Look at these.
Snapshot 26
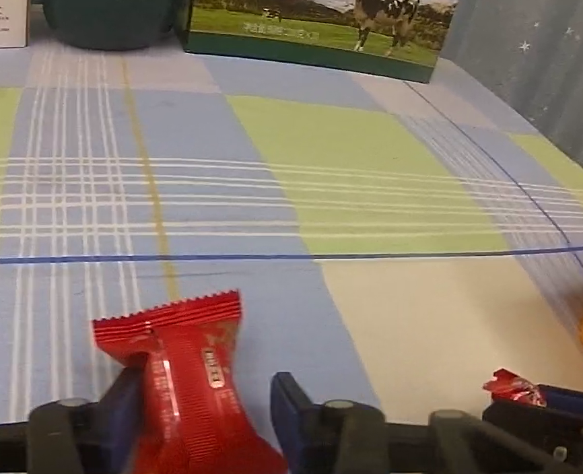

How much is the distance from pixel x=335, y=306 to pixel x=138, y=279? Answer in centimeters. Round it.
Approximately 9 centimetres.
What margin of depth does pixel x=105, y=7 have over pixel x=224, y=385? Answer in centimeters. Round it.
Approximately 22 centimetres.
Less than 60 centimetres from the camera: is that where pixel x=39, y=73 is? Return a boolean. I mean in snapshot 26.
True
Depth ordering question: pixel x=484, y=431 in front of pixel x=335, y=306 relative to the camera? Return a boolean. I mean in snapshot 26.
True
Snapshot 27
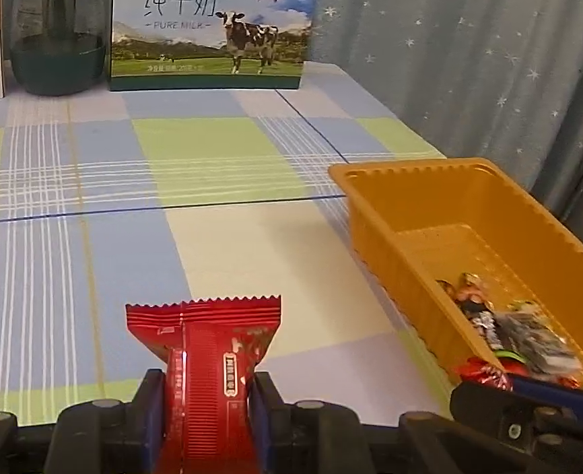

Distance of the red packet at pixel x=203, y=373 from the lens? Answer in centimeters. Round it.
Approximately 13 centimetres.
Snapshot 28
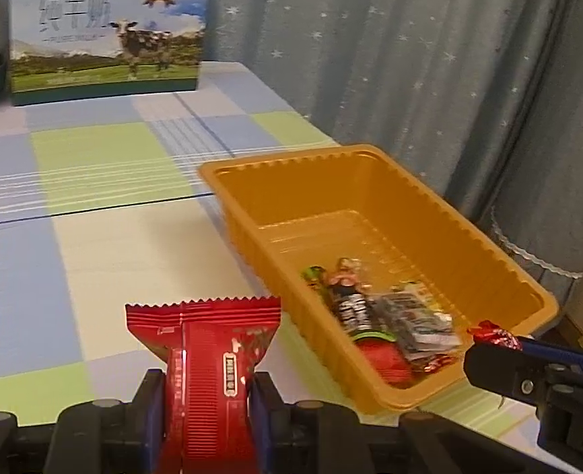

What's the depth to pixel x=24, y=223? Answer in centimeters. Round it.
Approximately 41 centimetres.
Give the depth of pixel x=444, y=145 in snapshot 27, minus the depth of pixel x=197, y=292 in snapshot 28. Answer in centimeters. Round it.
88 centimetres.
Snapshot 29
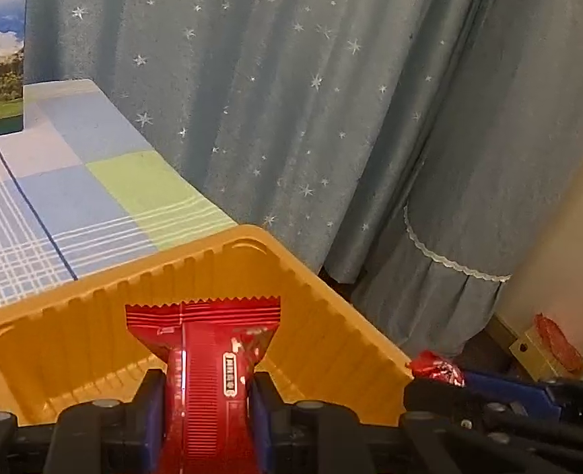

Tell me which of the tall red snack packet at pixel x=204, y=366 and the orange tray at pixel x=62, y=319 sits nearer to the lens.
The tall red snack packet.
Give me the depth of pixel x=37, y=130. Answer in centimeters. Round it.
Approximately 50 centimetres.
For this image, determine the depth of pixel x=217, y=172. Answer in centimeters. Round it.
Approximately 114 centimetres.
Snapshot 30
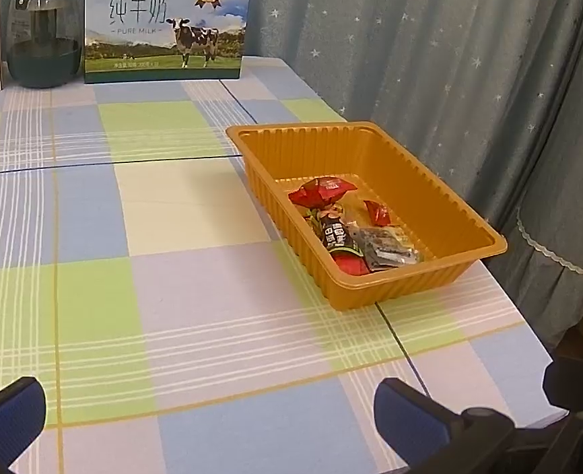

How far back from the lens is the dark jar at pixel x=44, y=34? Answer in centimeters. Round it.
Approximately 68 centimetres.
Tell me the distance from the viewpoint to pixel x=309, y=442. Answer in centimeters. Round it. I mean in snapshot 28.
Approximately 10 centimetres.
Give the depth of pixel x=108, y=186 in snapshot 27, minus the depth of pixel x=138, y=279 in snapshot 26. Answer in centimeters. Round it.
24 centimetres.
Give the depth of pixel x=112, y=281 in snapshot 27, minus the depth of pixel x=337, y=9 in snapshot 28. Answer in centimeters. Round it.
-62 centimetres.
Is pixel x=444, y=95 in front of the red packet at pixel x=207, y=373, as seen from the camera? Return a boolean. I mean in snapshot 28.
False
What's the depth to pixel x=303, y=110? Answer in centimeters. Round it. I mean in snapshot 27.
Approximately 66 centimetres.
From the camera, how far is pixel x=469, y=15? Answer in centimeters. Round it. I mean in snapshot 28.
Approximately 111 centimetres.
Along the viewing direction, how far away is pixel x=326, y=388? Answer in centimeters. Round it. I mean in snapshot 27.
Approximately 32 centimetres.
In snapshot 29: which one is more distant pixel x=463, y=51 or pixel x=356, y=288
Pixel x=356, y=288.
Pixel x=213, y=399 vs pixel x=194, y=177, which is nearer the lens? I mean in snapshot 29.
Pixel x=213, y=399.
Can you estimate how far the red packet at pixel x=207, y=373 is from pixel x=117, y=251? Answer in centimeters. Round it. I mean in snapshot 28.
Approximately 31 centimetres.
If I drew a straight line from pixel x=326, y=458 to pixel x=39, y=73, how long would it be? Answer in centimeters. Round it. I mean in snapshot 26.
Approximately 34 centimetres.
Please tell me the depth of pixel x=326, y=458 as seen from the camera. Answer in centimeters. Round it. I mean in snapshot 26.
Approximately 10 centimetres.
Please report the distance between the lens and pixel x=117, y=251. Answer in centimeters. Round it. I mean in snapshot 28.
Approximately 41 centimetres.
